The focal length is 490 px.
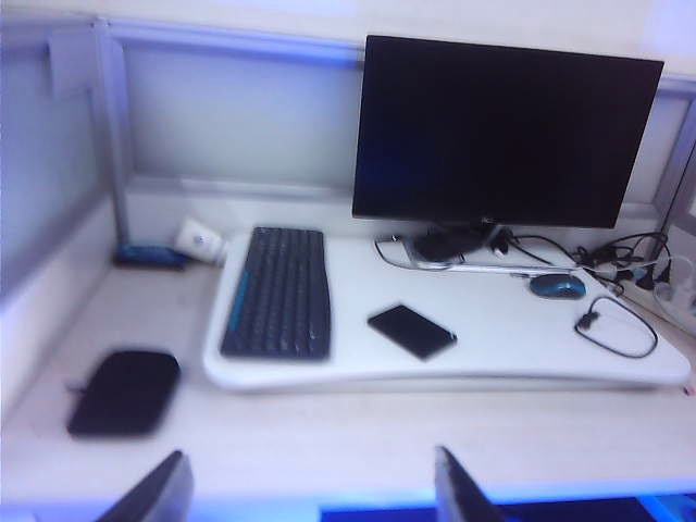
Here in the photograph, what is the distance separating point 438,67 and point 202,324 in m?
0.58

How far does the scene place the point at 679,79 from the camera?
1007 mm

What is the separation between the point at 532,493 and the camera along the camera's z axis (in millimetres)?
593

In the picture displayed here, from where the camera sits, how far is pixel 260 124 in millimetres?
958

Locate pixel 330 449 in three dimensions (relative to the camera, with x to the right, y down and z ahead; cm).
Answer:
(-3.3, 22.9, 60.5)

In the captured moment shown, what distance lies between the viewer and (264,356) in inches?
25.33

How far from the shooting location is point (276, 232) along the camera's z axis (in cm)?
99.0

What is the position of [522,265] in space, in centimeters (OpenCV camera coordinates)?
(33.9, 0.7, 101.3)

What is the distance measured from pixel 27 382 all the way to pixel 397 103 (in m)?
0.69

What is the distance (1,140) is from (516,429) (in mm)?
744

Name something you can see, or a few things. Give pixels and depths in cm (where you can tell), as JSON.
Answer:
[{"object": "portable hard drive", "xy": [411, 332], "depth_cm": 73.7}, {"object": "data cable", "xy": [587, 321]}, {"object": "table", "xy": [358, 458], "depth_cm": 59.8}, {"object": "blue mouse", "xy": [558, 285], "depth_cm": 89.3}, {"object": "dark monitor", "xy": [505, 132], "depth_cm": 90.3}, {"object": "white riser board", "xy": [488, 364], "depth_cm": 70.2}]

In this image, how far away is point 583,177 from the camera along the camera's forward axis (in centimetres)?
95.9

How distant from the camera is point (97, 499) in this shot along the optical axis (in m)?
0.51

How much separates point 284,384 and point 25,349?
333 mm

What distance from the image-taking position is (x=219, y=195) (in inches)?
39.00

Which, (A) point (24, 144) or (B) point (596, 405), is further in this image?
(B) point (596, 405)

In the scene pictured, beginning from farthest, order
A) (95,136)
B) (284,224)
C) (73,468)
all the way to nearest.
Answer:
(284,224)
(95,136)
(73,468)

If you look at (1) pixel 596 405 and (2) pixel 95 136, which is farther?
(2) pixel 95 136
